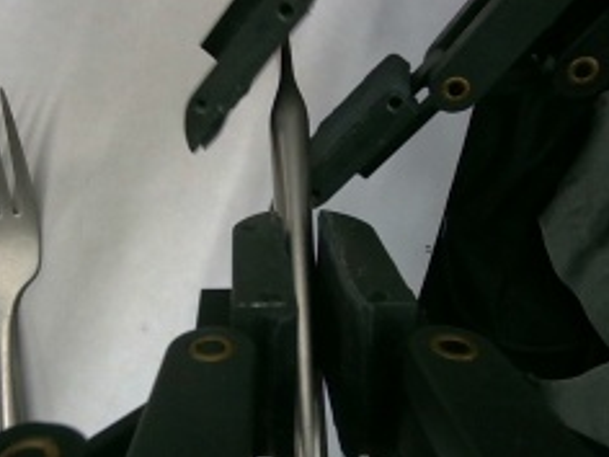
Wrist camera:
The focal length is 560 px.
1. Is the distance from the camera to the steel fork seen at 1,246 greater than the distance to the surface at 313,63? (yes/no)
No.
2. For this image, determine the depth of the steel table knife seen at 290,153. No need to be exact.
Around 10 centimetres.
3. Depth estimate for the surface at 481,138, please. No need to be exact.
Around 31 centimetres.
